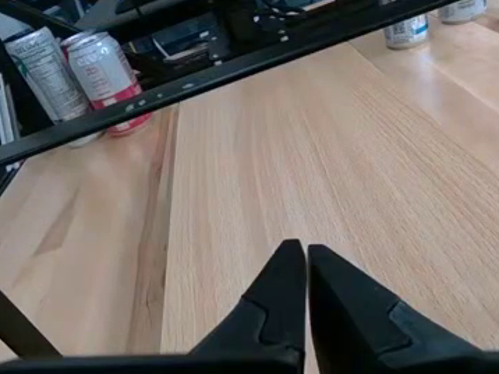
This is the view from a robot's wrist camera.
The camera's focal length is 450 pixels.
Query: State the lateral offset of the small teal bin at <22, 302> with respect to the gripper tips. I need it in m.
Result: not found
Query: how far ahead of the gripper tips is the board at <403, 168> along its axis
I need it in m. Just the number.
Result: 0.172
